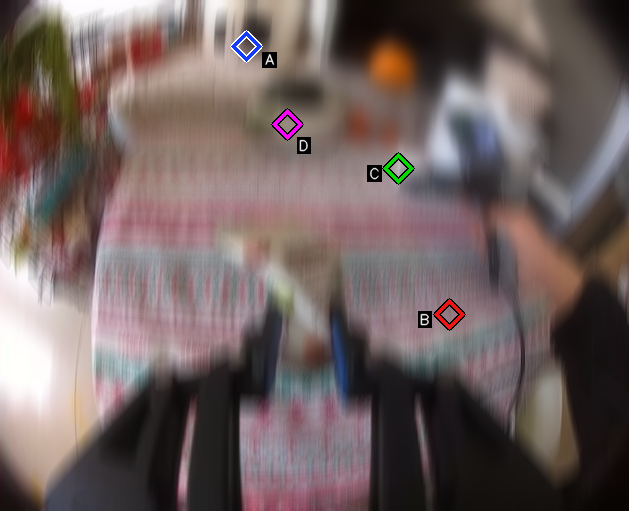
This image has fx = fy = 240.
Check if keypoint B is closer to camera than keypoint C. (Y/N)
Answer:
Y
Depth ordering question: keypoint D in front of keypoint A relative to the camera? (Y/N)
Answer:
Y
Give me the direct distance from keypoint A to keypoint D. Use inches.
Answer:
10.7 inches
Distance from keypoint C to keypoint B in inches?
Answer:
9.2 inches
